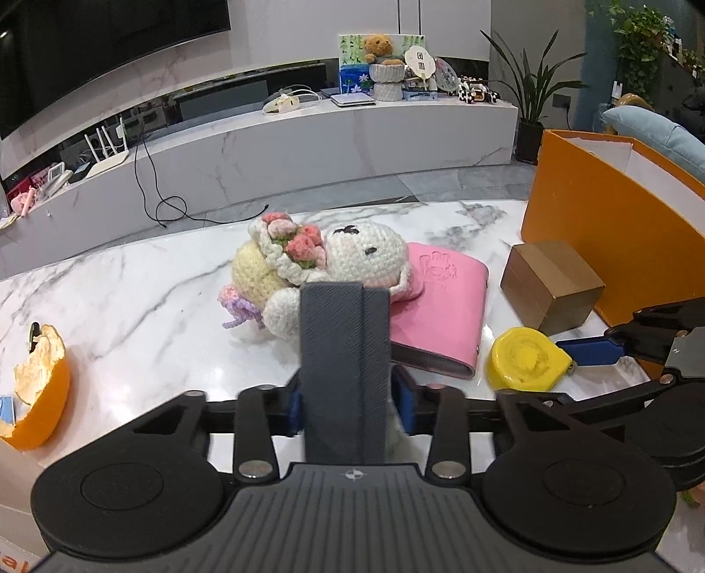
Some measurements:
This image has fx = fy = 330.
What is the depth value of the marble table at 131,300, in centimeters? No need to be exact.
25 centimeters
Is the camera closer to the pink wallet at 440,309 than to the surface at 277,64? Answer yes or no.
yes
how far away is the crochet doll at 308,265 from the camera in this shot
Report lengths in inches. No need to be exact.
7 inches
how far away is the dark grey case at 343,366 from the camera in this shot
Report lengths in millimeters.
104 millimeters
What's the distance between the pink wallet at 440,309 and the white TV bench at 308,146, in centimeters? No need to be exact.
106 centimeters
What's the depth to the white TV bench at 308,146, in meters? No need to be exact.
1.08 meters
